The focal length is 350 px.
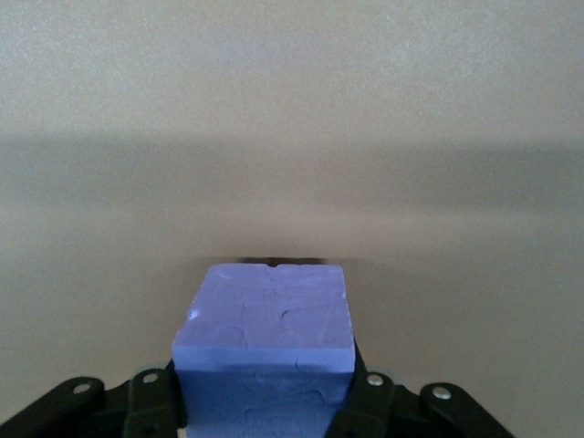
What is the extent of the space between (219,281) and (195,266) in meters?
0.041

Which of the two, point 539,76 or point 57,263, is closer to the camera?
point 539,76

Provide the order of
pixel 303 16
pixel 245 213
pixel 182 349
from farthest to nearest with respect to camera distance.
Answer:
pixel 245 213 > pixel 303 16 > pixel 182 349

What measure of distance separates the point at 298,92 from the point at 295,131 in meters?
0.017

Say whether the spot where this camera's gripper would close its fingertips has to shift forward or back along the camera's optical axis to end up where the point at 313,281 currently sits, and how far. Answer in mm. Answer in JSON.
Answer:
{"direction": "back", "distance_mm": 23}

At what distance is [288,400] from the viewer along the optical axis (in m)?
0.111

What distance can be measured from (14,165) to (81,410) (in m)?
0.122

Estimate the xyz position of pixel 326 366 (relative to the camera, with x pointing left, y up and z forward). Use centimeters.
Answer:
(-1.0, -4.4, 10.8)

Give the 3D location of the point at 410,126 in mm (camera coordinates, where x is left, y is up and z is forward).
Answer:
(-51, 43, 157)

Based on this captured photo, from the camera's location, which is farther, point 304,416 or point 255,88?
point 255,88

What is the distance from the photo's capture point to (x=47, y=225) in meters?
0.169

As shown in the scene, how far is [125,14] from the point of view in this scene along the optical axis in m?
0.142

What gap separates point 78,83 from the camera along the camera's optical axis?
0.150 meters

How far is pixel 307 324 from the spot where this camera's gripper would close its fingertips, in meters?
0.057

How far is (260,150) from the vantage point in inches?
6.27

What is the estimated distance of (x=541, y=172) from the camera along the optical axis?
0.163 metres

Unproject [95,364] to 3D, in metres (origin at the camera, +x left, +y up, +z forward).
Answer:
(0.110, -0.078, 0.193)

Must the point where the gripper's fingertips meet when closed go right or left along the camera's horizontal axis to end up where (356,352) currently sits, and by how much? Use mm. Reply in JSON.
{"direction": "right", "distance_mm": 34}

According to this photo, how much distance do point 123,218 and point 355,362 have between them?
0.123 metres

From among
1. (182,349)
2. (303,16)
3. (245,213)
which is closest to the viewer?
(182,349)

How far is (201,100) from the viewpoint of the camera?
0.500ft

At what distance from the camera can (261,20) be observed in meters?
0.143

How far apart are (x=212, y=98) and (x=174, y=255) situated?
0.077 metres

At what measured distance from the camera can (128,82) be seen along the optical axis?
150 millimetres

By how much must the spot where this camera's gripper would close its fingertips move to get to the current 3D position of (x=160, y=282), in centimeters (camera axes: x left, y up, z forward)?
(5.8, 3.2, 1.5)

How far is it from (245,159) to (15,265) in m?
0.129

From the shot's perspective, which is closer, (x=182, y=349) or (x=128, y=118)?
(x=182, y=349)
